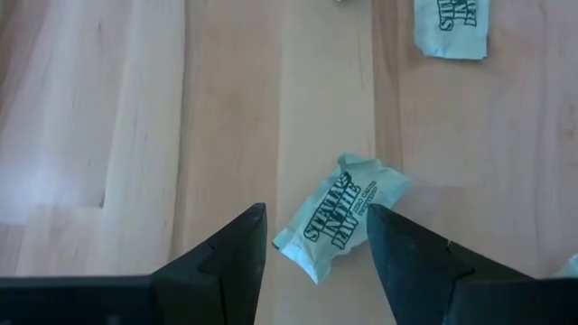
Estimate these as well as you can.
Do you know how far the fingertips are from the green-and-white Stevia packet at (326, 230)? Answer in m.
0.012
